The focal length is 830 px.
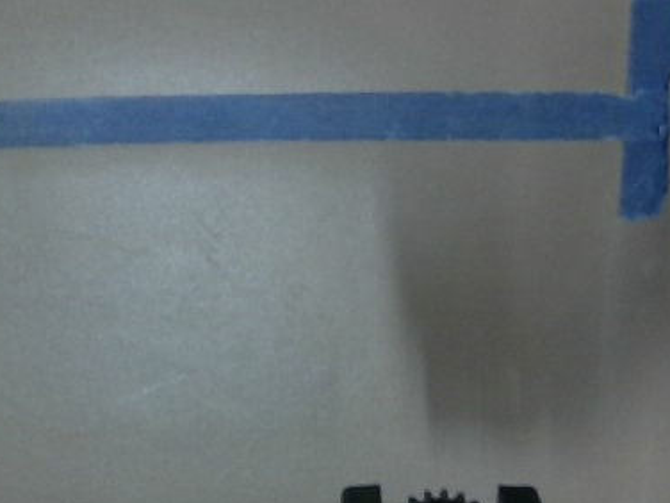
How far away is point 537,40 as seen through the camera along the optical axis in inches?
6.46

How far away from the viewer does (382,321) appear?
0.18 metres

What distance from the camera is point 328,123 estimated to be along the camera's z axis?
0.17m

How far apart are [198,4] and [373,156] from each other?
4.7 centimetres

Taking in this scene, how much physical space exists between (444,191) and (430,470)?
65mm

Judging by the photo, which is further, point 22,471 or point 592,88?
point 22,471

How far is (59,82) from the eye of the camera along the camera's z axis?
0.583ft

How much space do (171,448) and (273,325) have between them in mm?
40

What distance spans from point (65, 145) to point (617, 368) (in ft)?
0.42

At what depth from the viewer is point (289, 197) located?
178 millimetres

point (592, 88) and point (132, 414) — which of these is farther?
point (132, 414)

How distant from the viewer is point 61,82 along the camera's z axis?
0.18 meters

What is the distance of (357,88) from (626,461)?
0.10 m

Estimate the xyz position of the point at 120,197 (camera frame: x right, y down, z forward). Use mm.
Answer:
(-46, -12, 182)

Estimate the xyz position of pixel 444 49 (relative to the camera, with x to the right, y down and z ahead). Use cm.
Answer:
(2.2, -4.1, 16.7)

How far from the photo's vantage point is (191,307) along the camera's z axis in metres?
0.19

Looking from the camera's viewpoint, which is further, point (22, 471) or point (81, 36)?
point (22, 471)

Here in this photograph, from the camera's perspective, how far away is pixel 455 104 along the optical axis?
6.66 inches

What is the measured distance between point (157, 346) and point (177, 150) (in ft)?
0.15

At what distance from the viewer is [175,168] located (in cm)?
17.9

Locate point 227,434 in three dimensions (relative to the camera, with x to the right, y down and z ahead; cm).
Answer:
(-2.5, 4.2, 19.4)
